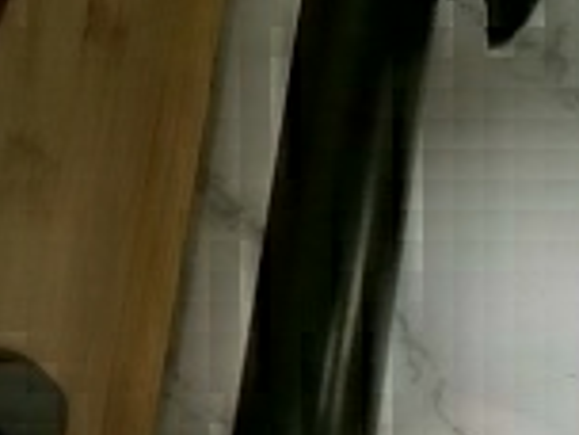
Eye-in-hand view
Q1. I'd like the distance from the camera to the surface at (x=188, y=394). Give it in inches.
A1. 10.1 inches

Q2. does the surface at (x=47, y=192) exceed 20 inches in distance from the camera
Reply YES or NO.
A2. NO

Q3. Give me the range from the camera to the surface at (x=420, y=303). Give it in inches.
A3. 10.1 inches

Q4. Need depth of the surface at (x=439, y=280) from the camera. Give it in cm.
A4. 25.7 centimeters

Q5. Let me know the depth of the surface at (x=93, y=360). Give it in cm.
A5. 21.0 centimeters

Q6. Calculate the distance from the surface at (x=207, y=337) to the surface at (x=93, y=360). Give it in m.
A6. 0.052 meters

